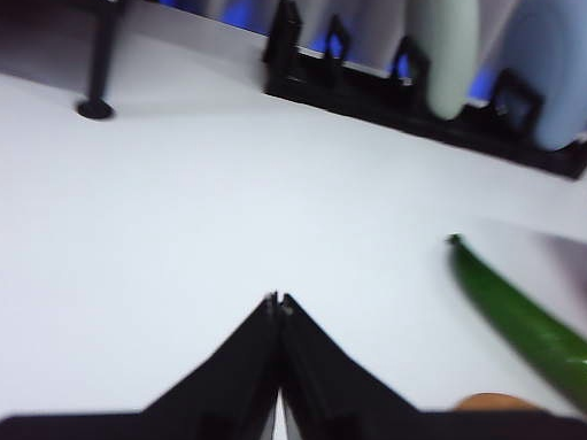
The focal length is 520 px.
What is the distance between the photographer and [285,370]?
0.353 ft

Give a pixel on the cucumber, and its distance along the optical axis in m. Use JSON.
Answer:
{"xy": [534, 326], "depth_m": 0.328}

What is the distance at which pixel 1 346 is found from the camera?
0.716 ft

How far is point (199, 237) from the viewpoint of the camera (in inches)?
12.55

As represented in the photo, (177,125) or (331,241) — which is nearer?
(331,241)

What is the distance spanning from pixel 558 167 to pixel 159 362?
559 millimetres

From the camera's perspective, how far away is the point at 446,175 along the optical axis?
0.529 metres

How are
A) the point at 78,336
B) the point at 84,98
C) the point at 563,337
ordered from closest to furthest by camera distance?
the point at 78,336 < the point at 563,337 < the point at 84,98

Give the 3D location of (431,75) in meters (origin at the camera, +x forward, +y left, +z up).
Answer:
(0.552, -0.145, 0.153)

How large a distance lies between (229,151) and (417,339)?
208 millimetres

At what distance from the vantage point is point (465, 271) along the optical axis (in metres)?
0.376

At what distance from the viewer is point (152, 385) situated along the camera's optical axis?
228 mm

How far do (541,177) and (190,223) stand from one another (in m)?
0.458

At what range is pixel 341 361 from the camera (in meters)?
0.095

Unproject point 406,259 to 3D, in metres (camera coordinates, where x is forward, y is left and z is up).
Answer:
(0.379, -0.081, -0.028)

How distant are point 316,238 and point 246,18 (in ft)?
1.642

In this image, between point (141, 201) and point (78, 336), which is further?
point (141, 201)

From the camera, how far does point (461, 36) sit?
0.503m
